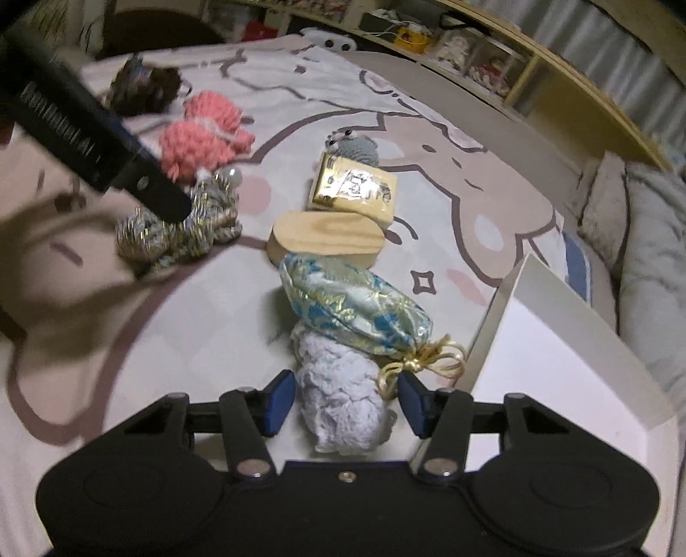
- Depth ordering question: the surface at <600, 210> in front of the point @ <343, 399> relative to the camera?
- No.
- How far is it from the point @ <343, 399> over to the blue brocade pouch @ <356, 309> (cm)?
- 4.4 centimeters.
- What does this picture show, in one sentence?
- A black robotic gripper is over a cartoon-print cloth with small knitted items, a shiny pouch, a wooden block and a white box on it.
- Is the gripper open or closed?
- It is open.
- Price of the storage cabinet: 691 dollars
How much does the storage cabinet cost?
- 691 dollars
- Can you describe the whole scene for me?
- A black gripper reaches over a surface covered with a pale cloth printed with cartoon animals, where a white knitted item, a shiny blue and gold pouch, a wooden block and several yarn items are laid out. An open white box sits on the right. Behind them are grey cushions or bedding and a wooden shelf holding assorted items.
